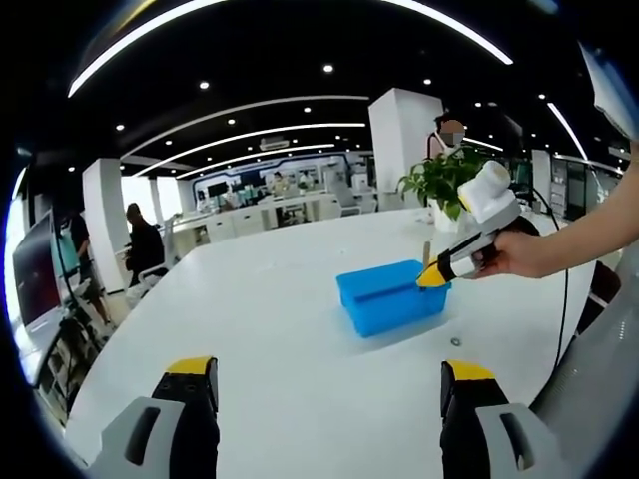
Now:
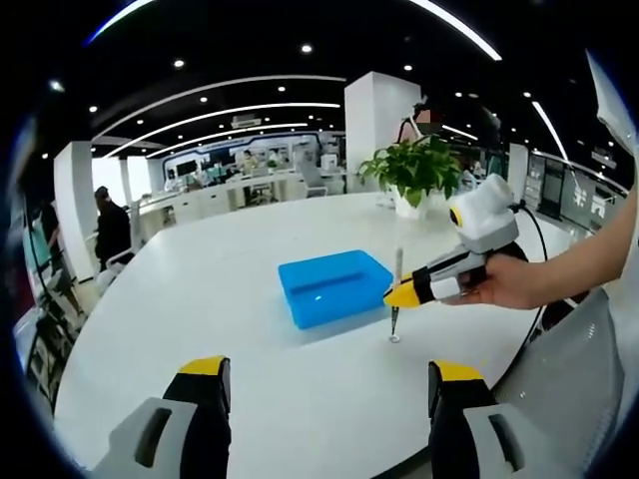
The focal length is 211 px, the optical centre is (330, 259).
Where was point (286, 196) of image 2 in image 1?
[319, 216]
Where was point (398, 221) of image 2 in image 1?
[438, 234]
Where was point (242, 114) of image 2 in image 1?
[269, 136]
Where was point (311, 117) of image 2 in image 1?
[337, 137]
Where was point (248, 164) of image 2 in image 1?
[278, 185]
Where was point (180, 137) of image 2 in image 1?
[209, 159]
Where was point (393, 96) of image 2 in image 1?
[417, 111]
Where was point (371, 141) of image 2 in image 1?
[400, 158]
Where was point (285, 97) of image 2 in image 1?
[310, 118]
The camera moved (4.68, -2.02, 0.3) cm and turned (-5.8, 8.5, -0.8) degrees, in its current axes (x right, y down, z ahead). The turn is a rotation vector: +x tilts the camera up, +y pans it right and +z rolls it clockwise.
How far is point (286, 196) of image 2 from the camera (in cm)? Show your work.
Match in image 1: (319, 216)
Lens distortion: small
With the camera's turn undone = (319, 216) rotated by (5.8, -8.5, 0.8) degrees = (287, 192)
Disparity in y = 192 - 196 = -4 px, too small to triangulate
Depth by eye: about 289.5 cm
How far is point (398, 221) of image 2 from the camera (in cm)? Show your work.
Match in image 1: (438, 234)
Lens distortion: too large to triangulate
Depth by eye: about 75.3 cm
